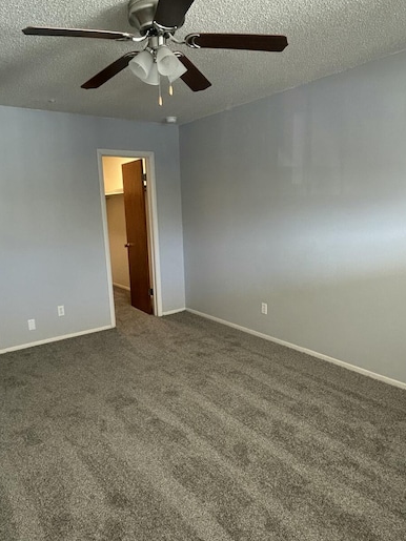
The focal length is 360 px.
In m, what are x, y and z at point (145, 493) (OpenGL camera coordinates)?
(-0.31, -1.18, -1.84)

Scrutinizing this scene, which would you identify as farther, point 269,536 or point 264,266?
point 264,266

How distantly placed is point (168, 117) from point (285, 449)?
3.51 metres

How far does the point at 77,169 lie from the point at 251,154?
189 centimetres

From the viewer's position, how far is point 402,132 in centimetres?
268

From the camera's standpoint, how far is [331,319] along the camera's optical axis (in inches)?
130

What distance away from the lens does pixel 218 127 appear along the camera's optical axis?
4.12 m

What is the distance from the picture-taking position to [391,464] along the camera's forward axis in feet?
6.72

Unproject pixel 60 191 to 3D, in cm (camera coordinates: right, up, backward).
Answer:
(-155, 84, -383)

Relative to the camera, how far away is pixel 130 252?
5.16m

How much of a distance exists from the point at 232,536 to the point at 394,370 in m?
1.94

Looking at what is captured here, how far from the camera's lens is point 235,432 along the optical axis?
2.34m

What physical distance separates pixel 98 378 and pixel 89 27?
255 cm

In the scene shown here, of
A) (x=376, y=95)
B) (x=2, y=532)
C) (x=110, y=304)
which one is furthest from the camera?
(x=110, y=304)

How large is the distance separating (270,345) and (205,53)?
106 inches

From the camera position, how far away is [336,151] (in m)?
3.08

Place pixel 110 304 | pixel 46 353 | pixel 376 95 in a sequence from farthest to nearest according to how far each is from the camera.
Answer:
pixel 110 304 > pixel 46 353 > pixel 376 95

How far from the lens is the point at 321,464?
2.05 meters

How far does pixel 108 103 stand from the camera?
11.3ft

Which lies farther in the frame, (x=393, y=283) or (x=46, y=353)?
(x=46, y=353)

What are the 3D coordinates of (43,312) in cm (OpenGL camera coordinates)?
(-178, -47, -386)

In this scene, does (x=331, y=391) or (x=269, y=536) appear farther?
(x=331, y=391)

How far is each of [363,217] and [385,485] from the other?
190 centimetres
